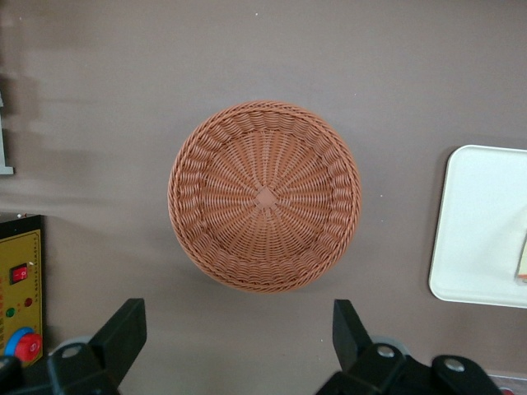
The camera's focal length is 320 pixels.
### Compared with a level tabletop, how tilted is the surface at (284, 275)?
About 54 deg.

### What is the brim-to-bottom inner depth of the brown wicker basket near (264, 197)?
About 45 millimeters.

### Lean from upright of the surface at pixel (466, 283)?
About 90 deg.

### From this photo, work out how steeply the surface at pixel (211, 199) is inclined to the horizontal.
About 3 deg.

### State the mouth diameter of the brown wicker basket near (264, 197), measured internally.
About 273 millimeters.

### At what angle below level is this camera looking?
About 84 deg.

